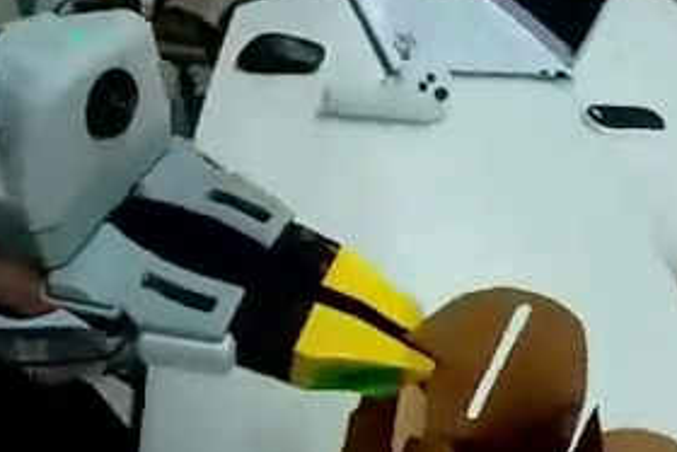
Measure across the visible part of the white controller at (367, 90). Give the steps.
True size ~ 12.4 cm
Edge pixels: (324, 87), (447, 97)
Apparent size = sqrt((447 - 324)**2 + (97 - 87)**2) = 123 px
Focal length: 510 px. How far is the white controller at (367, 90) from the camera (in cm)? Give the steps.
Depth = focal length * true size / apparent size = 510 * 12.4 / 123 = 51.4 cm
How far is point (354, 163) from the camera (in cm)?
44.7
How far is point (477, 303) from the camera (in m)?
0.162
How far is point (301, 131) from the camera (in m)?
0.472
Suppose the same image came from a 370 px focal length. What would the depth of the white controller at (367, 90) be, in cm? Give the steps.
Depth = focal length * true size / apparent size = 370 * 12.4 / 123 = 37.3 cm
